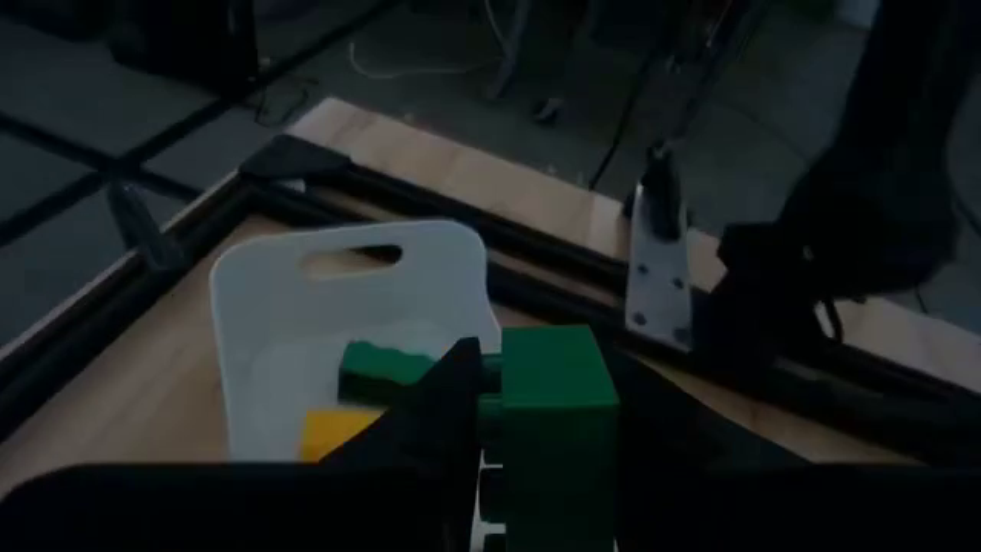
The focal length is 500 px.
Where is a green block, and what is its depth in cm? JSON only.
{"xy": [557, 385], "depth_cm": 8.2}
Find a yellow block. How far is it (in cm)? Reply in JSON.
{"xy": [331, 427], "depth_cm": 22.9}
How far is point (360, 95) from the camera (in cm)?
203.4
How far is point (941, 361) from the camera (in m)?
0.41
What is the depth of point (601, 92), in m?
2.56
